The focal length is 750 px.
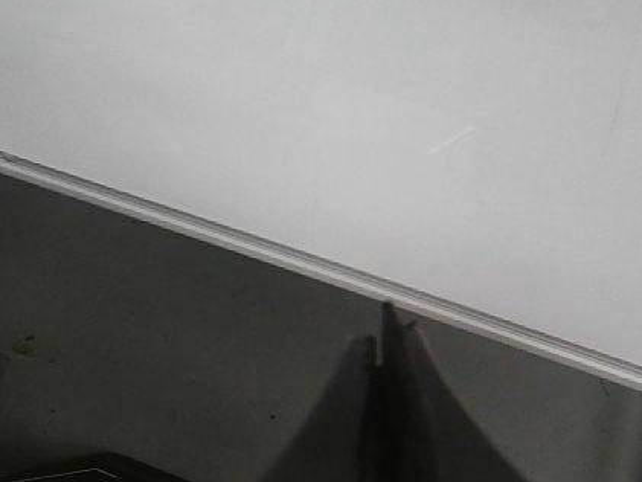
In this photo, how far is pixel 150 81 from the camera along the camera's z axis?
0.430 m

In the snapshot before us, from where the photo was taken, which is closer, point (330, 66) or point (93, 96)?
point (330, 66)

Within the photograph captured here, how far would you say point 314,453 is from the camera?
81mm

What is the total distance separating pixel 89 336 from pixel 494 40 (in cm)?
97.3

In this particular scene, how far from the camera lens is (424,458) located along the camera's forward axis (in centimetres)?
8.0

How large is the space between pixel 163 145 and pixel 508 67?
0.700 ft

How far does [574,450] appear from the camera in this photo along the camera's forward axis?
107.5 cm

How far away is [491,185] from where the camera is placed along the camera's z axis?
15.40 inches

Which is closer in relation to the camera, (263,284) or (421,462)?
(421,462)

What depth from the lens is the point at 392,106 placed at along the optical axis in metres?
0.384

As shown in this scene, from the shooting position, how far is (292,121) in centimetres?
41.2

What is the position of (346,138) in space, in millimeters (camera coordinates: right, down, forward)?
(14, -56, 406)

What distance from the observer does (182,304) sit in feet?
3.898

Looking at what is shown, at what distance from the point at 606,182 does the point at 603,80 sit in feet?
0.184

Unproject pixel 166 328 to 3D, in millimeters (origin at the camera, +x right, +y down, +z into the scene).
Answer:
(-233, 132, 1179)

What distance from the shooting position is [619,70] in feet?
1.085

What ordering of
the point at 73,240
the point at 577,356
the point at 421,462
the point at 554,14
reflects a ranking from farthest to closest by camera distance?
the point at 73,240, the point at 577,356, the point at 554,14, the point at 421,462

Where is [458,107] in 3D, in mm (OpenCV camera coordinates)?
(69, -67, 371)

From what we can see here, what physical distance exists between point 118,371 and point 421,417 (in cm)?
113.3

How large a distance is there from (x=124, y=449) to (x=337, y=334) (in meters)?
0.342

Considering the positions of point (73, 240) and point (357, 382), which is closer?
point (357, 382)

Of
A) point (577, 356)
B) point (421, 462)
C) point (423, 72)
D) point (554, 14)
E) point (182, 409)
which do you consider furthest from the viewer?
point (182, 409)

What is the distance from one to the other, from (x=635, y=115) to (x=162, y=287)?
3.125ft
